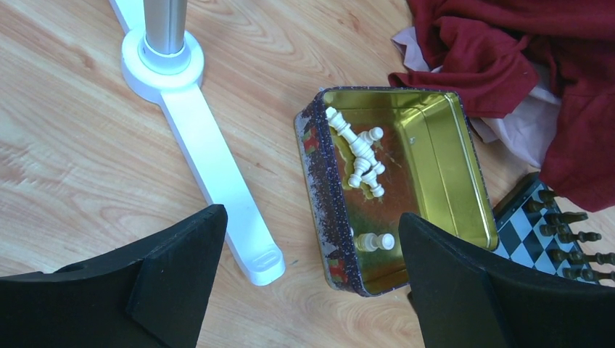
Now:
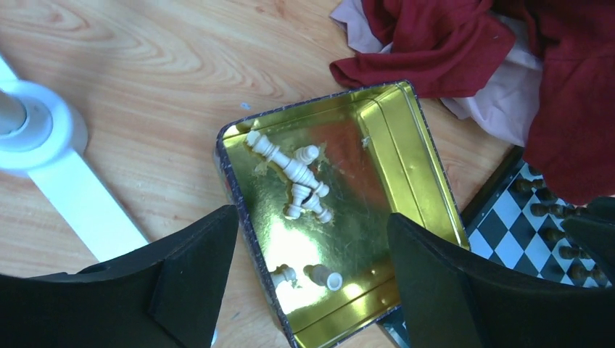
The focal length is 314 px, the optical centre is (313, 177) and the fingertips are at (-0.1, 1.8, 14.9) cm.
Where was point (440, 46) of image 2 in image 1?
[483, 71]
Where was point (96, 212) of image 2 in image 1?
[206, 138]
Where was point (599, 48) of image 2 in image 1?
[609, 87]
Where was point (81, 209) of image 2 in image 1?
[196, 133]
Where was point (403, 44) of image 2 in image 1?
[453, 66]
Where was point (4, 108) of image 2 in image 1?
[182, 31]
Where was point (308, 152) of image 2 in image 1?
[374, 132]
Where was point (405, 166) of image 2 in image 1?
[442, 168]
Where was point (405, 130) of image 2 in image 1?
[445, 137]
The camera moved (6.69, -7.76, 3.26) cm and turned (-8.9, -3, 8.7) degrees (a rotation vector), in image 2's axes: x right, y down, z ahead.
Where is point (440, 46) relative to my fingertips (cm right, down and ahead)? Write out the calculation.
In image 1: (483, 71)
Lens distortion: small
Corrected for the turn = (483, 71) rotated by (8.9, 3, -8.7) degrees = (495, -20)
Disparity in y = -20 - 46 = -66 px
Pixels from centre = -20 - 177 = -197 px
Depth = (focal length * move down - pixels from centre * move ahead) / disparity = (314 * (-7.76) - (-197) * 3.26) / (-66) = (-2436.64 - (-642.22)) / (-66) = -1794.42 / (-66) = 27.2 cm
Right of the camera ~ 11.2 cm
Down from the camera ~ -11.5 cm
From the fingertips = (right, down, depth) - fingertips = (11.2, -11.5, 27.2) - (-0.1, 1.8, 14.9) = (11.3, -13.3, 12.3) cm
Is that point where the fingertips would close? no
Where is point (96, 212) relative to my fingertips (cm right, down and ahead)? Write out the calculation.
In image 1: (206, 138)
Lens distortion: small
Corrected for the turn = (206, 138) rotated by (8.9, 3, -8.7) degrees = (213, 104)
Disparity in x = 213 - 96 = 117 px
Pixels from centre = 213 - 313 = -100 px
Depth = (focal length * move right - pixels from centre * move ahead) / disparity = (314 * 6.69 - (-100) * 3.26) / 117 = (2100.66 - (-326)) / 117 = 2426.66 / 117 = 20.7 cm
Right of the camera ~ -14.5 cm
Down from the camera ~ 2.3 cm
From the fingertips = (right, down, depth) - fingertips = (-14.5, 2.3, 20.7) - (-0.1, 1.8, 14.9) = (-14.4, 0.5, 5.8) cm
Is that point where the fingertips would close? no
